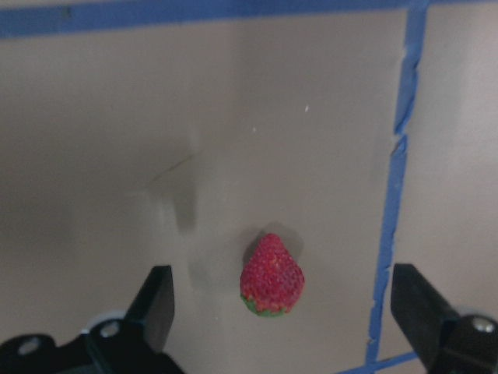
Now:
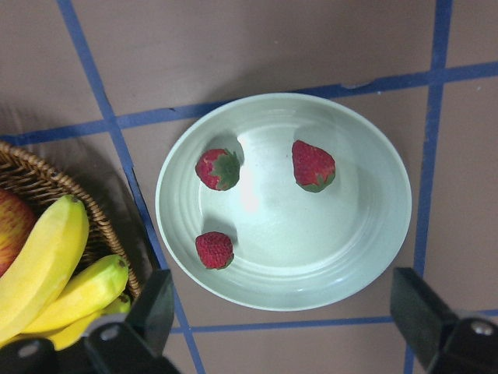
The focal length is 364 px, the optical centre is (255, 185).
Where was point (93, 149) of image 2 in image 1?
out of view
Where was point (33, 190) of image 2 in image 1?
out of view
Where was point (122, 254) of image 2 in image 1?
out of view
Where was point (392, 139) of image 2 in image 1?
out of view
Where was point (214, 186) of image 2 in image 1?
out of view
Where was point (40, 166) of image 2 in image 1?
out of view
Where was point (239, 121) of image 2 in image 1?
out of view
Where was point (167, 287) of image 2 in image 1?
on the gripper
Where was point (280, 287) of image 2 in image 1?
out of view
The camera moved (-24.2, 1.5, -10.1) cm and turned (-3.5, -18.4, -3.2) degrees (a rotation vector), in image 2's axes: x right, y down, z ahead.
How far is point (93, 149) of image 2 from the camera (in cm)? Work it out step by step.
In image 1: out of view, so can't triangulate
Depth: about 28.9 cm
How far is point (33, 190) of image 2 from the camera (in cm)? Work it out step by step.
In image 1: out of view, so can't triangulate
Depth: about 30.2 cm
